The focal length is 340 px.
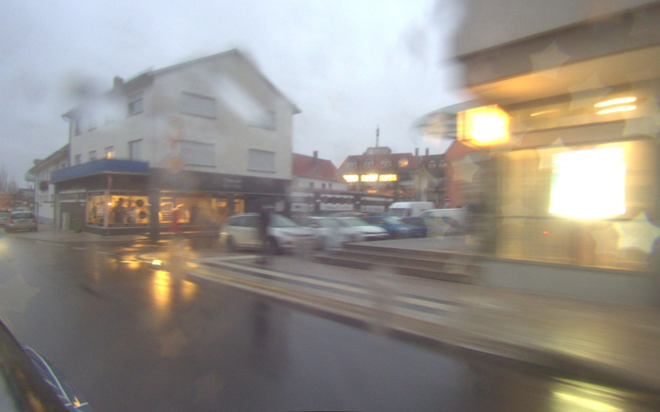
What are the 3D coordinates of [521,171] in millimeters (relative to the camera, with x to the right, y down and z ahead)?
(3790, -632, 6602)

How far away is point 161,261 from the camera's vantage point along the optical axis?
10349mm

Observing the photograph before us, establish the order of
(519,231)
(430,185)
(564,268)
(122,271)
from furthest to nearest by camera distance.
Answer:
(430,185), (122,271), (519,231), (564,268)

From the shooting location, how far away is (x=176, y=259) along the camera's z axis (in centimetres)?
988

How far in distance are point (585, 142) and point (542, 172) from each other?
2.64 feet

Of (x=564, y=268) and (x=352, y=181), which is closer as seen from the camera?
(x=564, y=268)

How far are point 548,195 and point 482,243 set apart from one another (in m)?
1.57

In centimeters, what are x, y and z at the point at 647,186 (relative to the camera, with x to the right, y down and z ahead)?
(510, -29, 542)

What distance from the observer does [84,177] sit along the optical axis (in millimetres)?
23047

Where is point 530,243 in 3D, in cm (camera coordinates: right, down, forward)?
(388, 71, 646)

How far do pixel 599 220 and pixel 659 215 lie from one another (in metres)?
0.82

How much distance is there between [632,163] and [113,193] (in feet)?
80.7

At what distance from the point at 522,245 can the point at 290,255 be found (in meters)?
7.31

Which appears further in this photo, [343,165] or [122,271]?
[343,165]

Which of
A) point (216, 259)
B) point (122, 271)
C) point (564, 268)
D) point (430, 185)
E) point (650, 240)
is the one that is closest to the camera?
point (650, 240)

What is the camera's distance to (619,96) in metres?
6.25

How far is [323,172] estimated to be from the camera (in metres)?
63.9

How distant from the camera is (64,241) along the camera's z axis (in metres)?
19.3

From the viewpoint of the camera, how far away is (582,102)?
6.33m

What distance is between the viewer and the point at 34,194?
178 feet

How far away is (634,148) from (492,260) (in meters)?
2.94

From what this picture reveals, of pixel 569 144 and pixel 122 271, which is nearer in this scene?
pixel 569 144

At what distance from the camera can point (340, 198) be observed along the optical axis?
40.2m
